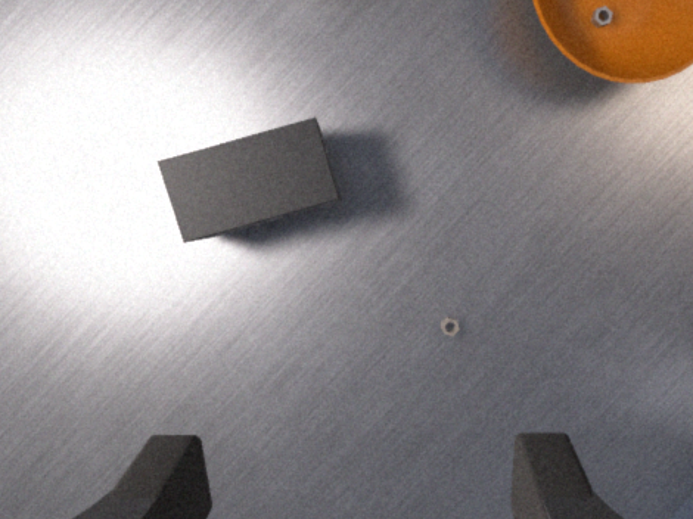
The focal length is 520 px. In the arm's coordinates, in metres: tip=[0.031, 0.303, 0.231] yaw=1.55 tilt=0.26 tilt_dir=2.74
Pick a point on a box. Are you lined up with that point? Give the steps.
Box: pixel (249, 180)
Spot straight below the gripper: (357, 273)
Gap right in the picture ≈ -0.067 m
Gap up in the picture ≈ 0.070 m
Picture right, in the arm's axes = (cos(yaw), sin(yaw)) = (cos(1.55), sin(1.55)) = (0.021, 1.000)
Picture up, in the arm's axes = (-sin(yaw), cos(yaw)) = (-1.000, 0.021)
Move = gap right × picture right + gap up × picture up = -0.067 × (0.021, 1.000) + 0.070 × (-1.000, 0.021) = (-0.071, -0.066) m
New position = tip + move = (0.031, 0.303) + (-0.071, -0.066) = (-0.040, 0.237) m
Distance to move = √((-0.071)² + (-0.066)²) = 0.097 m
Lined up (within 0.02 m)? 0.097 ≥ 0.02, so no
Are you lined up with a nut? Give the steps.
Nut: pixel (450, 332)
Spot straight below the gripper: (357, 273)
Gap right in the picture ≈ 0.073 m
Gap up in the picture ≈ -0.048 m
Picture right, in the arm's axes = (cos(yaw), sin(yaw)) = (cos(1.55), sin(1.55)) = (0.021, 1.000)
Picture up, in the arm's axes = (-sin(yaw), cos(yaw)) = (-1.000, 0.021)
Move = gap right × picture right + gap up × picture up = 0.073 × (0.021, 1.000) + (-0.048) × (-1.000, 0.021) = (0.050, 0.072) m
New position = tip + move = (0.031, 0.303) + (0.050, 0.072) = (0.081, 0.375) m
Distance to move = √(0.050² + 0.072²) = 0.088 m
Lined up (within 0.02 m)? 0.088 ≥ 0.02, so no
